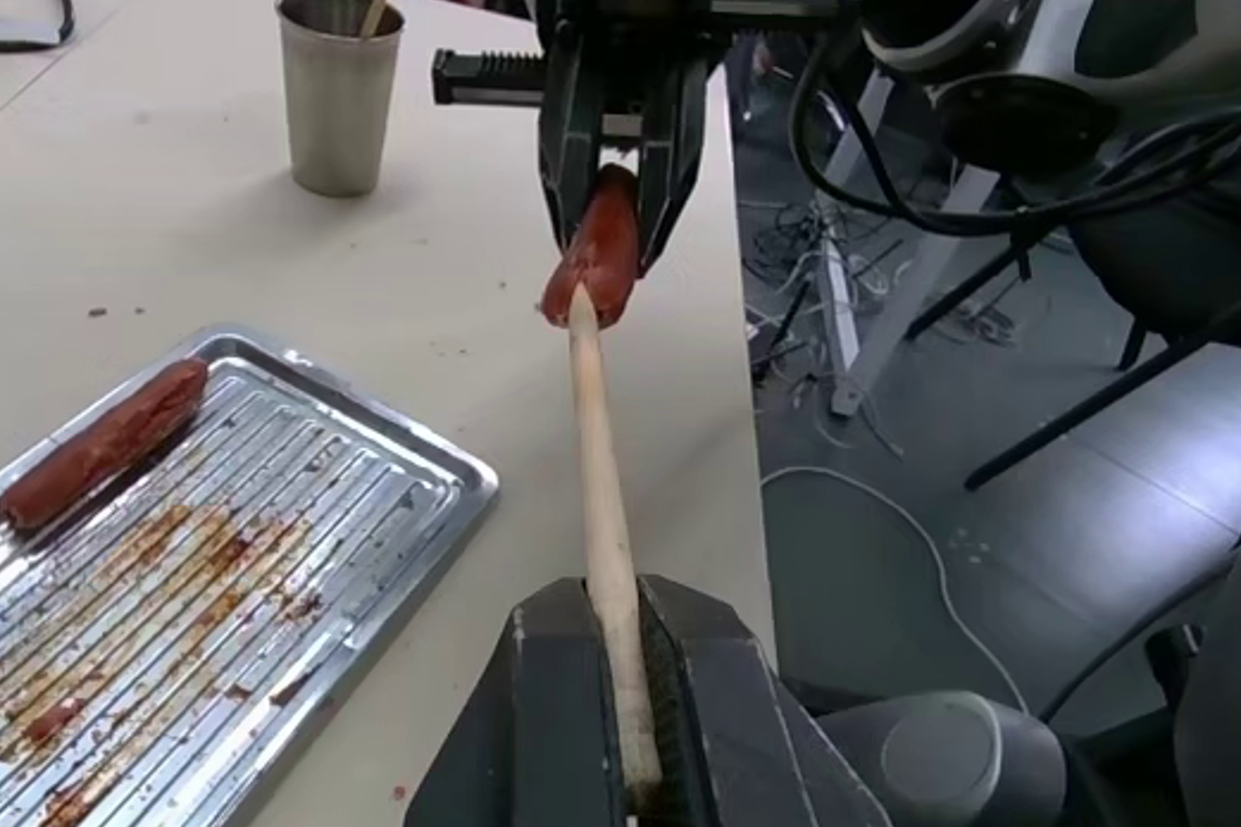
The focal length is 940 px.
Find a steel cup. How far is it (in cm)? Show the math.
Location: (341, 91)
Opposite edges: (284, 92), (391, 92)
Size in the image = 391 - 284 = 107 px
Real size ≈ 5.0 cm
Depth = focal length · real size / size in the image = 940 · 5.0 / 107 = 43.9 cm
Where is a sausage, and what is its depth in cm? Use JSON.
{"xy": [594, 237], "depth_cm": 22.7}
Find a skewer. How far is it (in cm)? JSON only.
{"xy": [599, 496], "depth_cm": 11.6}
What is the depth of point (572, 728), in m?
0.069
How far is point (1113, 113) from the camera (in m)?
0.312
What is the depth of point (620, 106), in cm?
25.7
